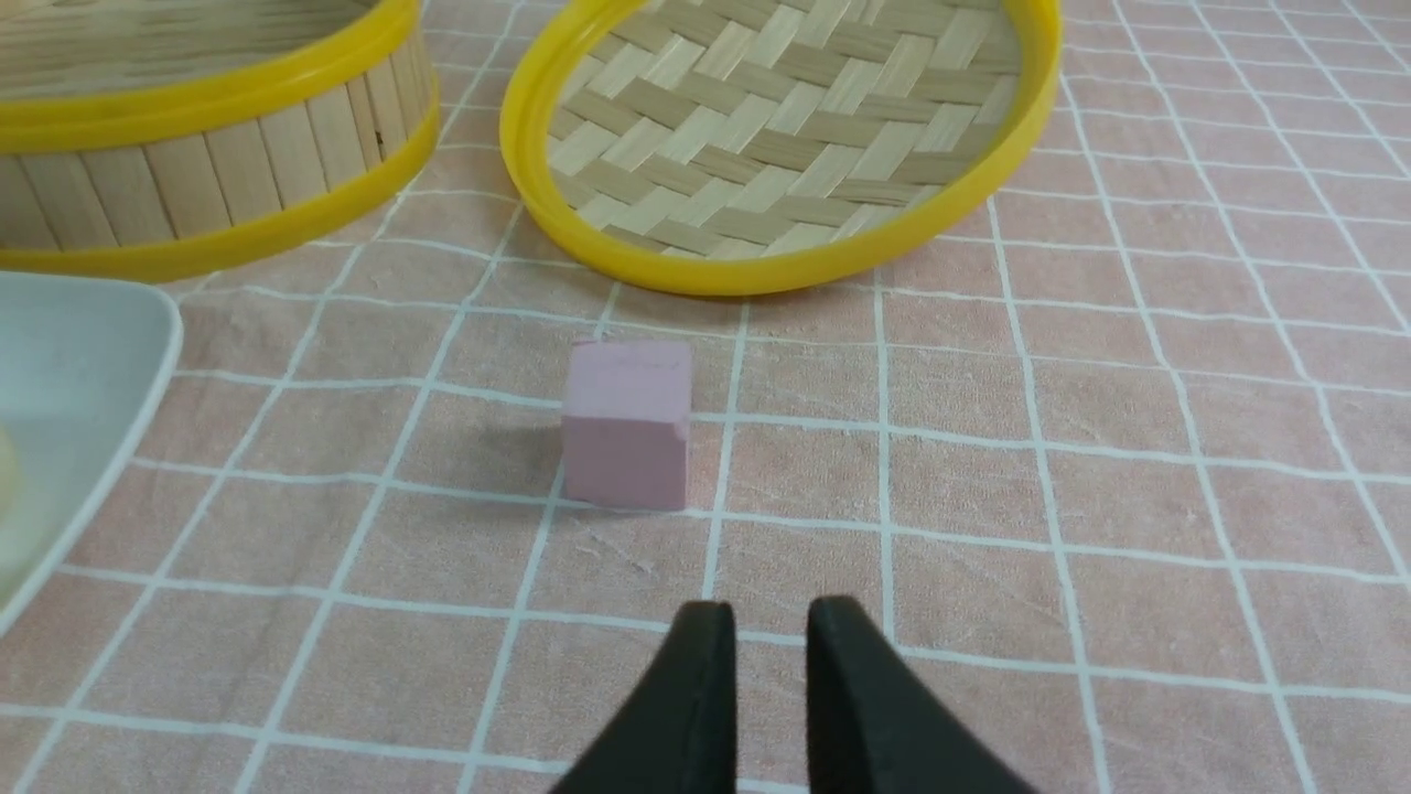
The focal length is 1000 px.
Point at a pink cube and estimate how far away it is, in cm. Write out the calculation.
Location: (629, 376)
Edge pixels: (622, 507), (629, 342)
Apparent size = sqrt((629 - 622)^2 + (507 - 342)^2) = 165 px
Real size ≈ 4.7 cm
Depth = focal length * real size / apparent size = 1000 * 4.7 / 165 = 28.5 cm
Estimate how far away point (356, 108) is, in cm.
37.2
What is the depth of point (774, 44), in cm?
44.1
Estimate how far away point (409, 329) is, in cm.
33.8
